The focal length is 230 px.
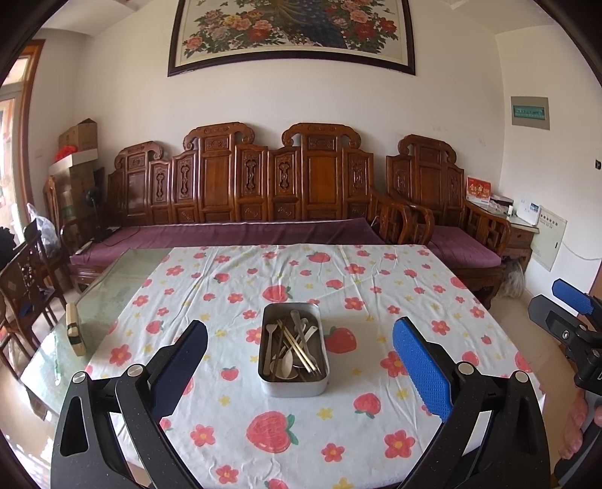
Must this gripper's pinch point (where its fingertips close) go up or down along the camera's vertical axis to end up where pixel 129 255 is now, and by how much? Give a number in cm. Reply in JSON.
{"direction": "up", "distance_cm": 3.7}

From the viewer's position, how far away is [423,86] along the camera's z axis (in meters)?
1.19

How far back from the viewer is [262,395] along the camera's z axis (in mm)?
359

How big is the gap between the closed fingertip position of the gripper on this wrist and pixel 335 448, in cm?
30.4

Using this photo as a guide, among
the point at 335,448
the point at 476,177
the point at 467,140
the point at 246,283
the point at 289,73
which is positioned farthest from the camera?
the point at 476,177

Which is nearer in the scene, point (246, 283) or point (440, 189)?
point (246, 283)

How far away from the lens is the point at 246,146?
1.38 metres

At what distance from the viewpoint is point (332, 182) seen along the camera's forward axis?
1450 mm

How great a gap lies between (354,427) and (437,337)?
0.31 meters

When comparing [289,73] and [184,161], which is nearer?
[289,73]

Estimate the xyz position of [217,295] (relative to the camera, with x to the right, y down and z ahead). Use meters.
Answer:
(-0.234, 0.112, 0.615)

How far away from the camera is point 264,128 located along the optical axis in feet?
4.51

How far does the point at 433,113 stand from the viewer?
128.7cm

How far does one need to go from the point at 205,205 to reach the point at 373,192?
44.40 inches

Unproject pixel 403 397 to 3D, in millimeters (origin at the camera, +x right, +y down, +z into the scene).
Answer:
(191, 263, 341)

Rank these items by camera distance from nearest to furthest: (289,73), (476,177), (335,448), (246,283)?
(335,448) → (246,283) → (289,73) → (476,177)

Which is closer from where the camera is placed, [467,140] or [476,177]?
[467,140]

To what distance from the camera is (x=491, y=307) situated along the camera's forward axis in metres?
1.14

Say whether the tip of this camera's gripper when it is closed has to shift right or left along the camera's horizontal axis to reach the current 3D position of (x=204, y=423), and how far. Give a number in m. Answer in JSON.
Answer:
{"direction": "left", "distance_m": 0.163}

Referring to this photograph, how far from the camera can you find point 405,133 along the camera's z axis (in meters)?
1.38

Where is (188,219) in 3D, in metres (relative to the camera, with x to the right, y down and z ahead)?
(-0.792, -0.258, 1.486)

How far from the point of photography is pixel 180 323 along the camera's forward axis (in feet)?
1.67

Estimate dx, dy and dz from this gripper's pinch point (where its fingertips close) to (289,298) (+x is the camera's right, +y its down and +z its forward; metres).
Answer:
(-0.030, 0.078, 0.485)

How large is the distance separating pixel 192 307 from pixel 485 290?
1.58 metres

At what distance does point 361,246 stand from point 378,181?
0.84 meters

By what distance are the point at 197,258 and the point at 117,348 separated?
45.7cm

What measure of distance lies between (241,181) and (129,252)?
0.85 meters
